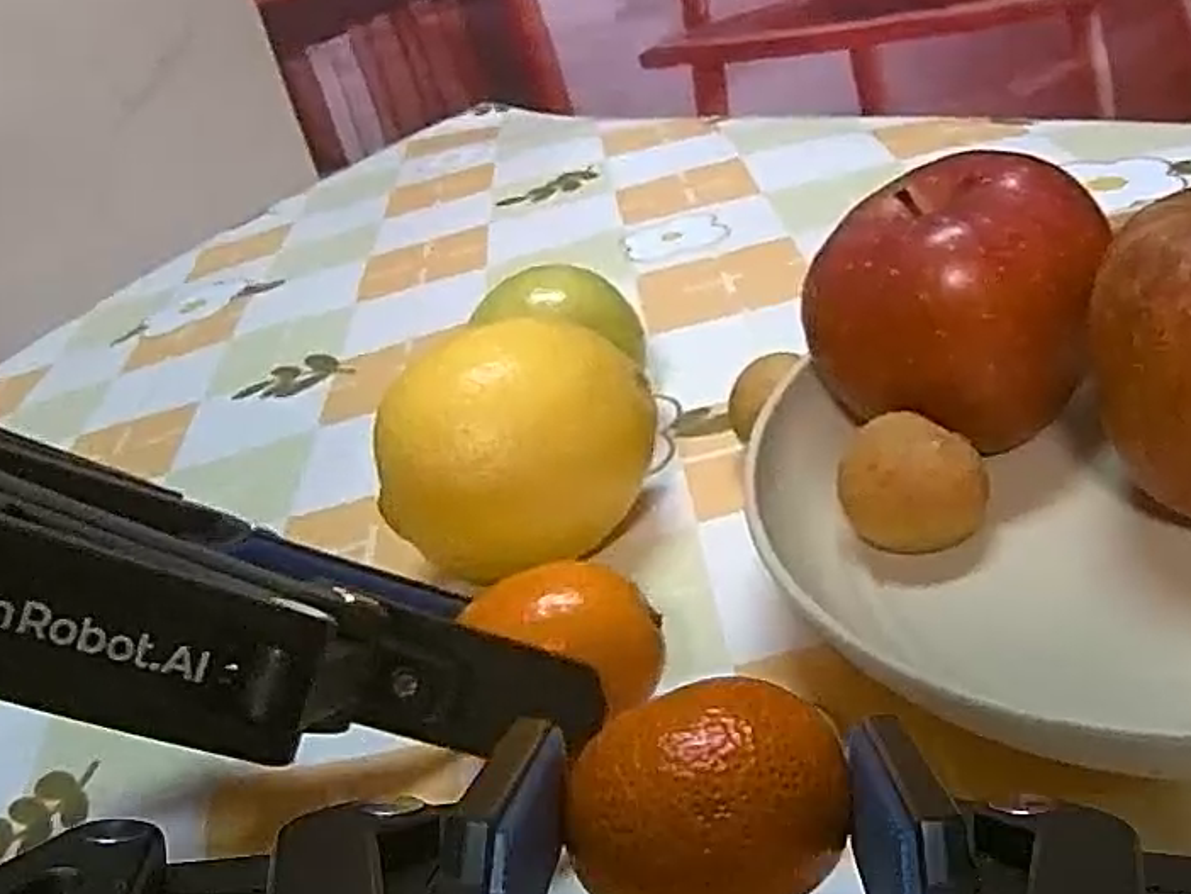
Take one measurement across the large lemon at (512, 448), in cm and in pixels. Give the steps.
Physical size ≈ 6.0 cm
Endpoints: (376, 469), (655, 427)
Size in the image = sqrt((655 - 376)^2 + (469 - 427)^2) = 282 px
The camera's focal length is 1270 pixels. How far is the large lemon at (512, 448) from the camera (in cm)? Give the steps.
Depth = focal length * physical size / size in the image = 1270 * 6.0 / 282 = 27.0 cm
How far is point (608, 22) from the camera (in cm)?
92.0
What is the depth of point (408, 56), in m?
0.917
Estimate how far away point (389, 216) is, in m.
0.579
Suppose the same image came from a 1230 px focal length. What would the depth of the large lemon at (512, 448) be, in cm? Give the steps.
Depth = focal length * physical size / size in the image = 1230 * 6.0 / 282 = 26.2 cm
